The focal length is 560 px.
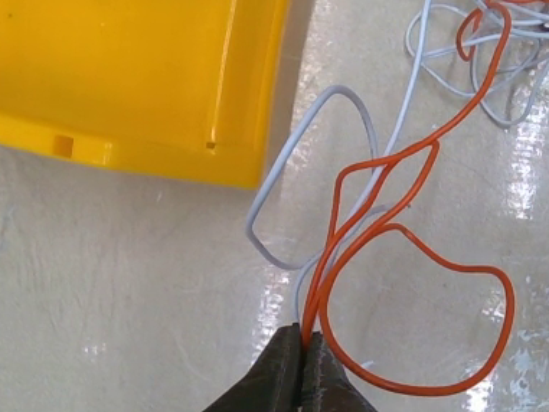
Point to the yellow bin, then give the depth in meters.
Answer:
[68,133], 0.195 meters

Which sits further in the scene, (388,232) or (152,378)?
(152,378)

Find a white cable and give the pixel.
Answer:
(252, 212)

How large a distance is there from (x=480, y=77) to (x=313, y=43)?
76 mm

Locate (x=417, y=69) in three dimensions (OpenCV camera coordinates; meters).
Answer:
(0.063, -0.060, 0.248)

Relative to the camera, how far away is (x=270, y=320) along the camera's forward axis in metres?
0.262

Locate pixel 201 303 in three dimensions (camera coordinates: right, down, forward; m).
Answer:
(-0.034, 0.046, 0.268)

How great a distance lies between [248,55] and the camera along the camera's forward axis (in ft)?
0.736

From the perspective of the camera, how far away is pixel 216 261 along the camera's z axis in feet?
0.873

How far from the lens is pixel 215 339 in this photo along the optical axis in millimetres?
267

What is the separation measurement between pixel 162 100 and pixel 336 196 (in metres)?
0.091

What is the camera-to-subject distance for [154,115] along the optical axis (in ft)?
0.883

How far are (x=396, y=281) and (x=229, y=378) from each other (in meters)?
0.092

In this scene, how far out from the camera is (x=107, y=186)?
276mm

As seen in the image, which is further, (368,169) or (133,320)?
(133,320)

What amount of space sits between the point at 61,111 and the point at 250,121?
102mm

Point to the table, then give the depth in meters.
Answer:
(39, 306), 0.283 meters

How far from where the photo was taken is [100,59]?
274 mm

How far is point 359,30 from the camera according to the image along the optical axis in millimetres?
253

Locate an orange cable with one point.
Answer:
[509, 313]
